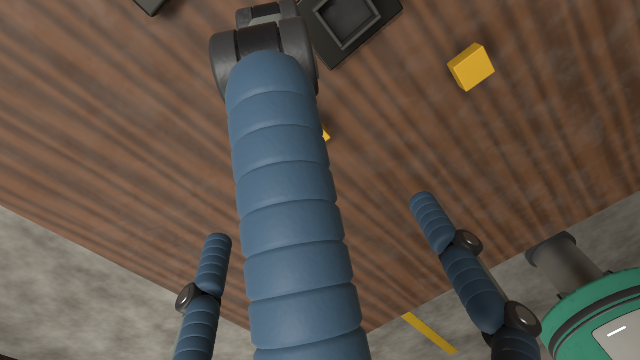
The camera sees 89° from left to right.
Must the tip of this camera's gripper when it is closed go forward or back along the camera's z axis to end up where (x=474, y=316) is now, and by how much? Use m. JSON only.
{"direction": "back", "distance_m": 0.043}

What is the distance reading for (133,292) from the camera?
197.6cm

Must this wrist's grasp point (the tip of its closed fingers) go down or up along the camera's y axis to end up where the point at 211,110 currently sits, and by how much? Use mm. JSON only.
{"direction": "up", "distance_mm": 105}

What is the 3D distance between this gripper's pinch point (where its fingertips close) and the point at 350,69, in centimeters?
36.3

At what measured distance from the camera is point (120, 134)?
0.517 meters

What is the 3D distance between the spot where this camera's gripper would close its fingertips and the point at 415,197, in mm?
65

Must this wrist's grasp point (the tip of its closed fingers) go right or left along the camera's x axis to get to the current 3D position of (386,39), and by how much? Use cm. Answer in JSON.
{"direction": "right", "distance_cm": 10.4}

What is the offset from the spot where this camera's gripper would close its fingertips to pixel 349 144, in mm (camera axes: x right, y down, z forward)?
(58, -58, 393)

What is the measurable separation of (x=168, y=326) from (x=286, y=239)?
2.586 meters

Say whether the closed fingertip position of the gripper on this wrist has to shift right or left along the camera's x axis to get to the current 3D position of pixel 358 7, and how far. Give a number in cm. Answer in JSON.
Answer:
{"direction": "right", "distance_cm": 5.8}

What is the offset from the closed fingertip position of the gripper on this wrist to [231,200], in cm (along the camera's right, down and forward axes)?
(-16.1, 4.3, 43.6)

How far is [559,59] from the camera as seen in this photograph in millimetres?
520

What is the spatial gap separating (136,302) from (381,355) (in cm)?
193.2

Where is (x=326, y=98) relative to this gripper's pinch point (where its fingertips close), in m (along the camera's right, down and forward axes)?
(0.017, -0.126, 0.342)

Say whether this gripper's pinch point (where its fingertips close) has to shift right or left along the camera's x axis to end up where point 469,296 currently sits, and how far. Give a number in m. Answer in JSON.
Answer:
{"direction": "right", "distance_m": 0.069}

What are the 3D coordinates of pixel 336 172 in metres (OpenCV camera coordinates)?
(0.031, -0.014, 0.600)

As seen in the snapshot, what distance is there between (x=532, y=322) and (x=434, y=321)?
271.2cm

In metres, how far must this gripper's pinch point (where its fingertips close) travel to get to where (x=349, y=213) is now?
0.494

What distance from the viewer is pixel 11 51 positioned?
437 millimetres

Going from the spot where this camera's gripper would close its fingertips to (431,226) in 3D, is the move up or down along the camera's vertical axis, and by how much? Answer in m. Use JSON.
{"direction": "down", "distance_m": 0.029}
